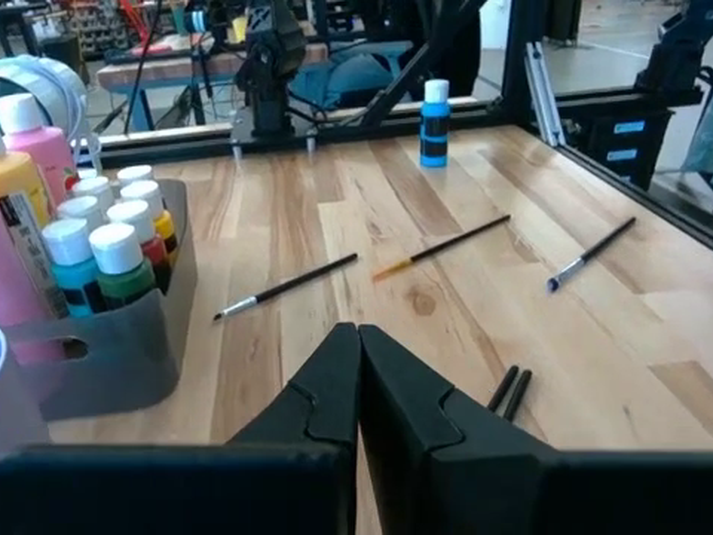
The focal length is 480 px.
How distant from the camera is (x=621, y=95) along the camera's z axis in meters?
0.760

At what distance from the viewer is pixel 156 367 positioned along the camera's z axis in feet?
0.939

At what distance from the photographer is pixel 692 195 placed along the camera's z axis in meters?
2.407

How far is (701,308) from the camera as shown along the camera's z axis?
359 millimetres

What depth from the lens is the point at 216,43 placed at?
5.483 feet

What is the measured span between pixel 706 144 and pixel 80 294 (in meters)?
2.730

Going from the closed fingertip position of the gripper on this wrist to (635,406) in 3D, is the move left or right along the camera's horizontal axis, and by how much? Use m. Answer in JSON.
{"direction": "right", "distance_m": 0.158}

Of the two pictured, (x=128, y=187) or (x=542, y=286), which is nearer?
(x=128, y=187)

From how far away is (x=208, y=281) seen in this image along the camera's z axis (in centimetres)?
41.7

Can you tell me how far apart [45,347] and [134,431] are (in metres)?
0.072

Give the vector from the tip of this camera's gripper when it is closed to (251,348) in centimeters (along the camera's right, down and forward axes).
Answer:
(-7.6, 3.8, 22.9)

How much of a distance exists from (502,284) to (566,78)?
3835mm

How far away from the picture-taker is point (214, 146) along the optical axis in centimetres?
70.5

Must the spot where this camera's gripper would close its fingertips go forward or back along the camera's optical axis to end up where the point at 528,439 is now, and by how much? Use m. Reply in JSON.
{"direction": "back", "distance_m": 0.047}

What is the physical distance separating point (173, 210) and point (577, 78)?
3.933 meters

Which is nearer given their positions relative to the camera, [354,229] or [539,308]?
[539,308]

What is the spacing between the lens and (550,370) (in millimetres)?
313

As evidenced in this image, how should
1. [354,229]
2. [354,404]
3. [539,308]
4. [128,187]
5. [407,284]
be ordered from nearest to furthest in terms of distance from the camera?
[354,404]
[128,187]
[539,308]
[407,284]
[354,229]

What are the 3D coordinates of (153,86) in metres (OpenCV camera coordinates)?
(-0.717, -0.637, 1.638)

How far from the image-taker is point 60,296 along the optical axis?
31.4 centimetres

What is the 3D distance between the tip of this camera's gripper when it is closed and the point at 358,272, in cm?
31.0

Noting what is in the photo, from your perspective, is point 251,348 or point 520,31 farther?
point 520,31

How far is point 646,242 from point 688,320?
10.8 centimetres

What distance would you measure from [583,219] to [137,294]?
16.05 inches

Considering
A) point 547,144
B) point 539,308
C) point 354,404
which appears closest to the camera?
point 354,404

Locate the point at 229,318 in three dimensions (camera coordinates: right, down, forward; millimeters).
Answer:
(-100, 40, 369)

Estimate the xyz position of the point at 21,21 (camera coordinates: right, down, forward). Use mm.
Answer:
(-3401, -2502, 4568)
